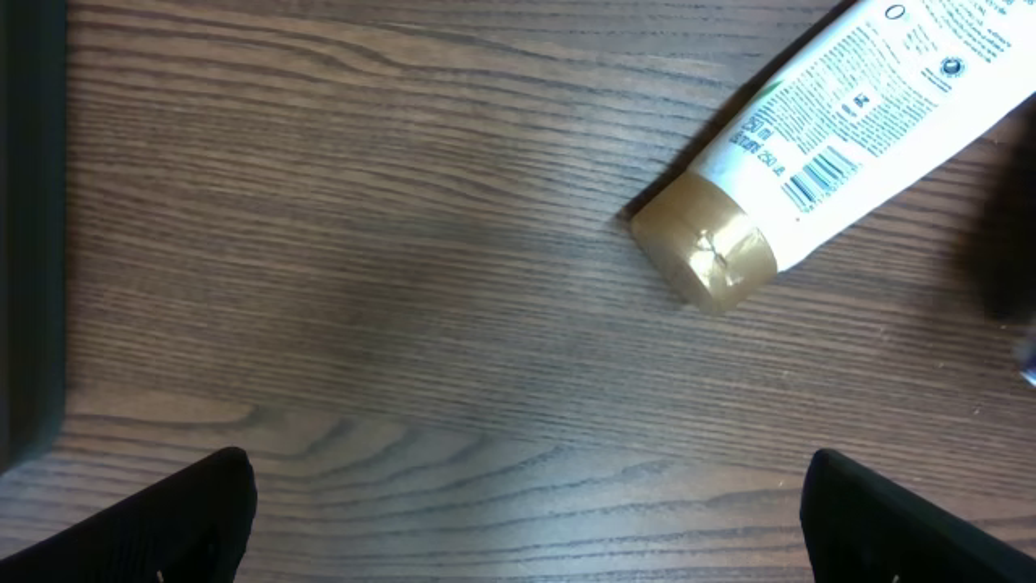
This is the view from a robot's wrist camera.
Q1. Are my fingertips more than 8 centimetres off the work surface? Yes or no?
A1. yes

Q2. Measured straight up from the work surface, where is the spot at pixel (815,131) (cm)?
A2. 3.9 centimetres

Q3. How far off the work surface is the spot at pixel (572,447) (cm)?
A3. 0.0 centimetres

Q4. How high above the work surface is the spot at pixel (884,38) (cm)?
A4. 3.0 centimetres

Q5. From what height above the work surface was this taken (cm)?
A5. 21.8 centimetres

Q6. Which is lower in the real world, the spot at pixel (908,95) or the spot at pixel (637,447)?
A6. the spot at pixel (637,447)

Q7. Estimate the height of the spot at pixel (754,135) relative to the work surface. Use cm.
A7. 3.7 centimetres

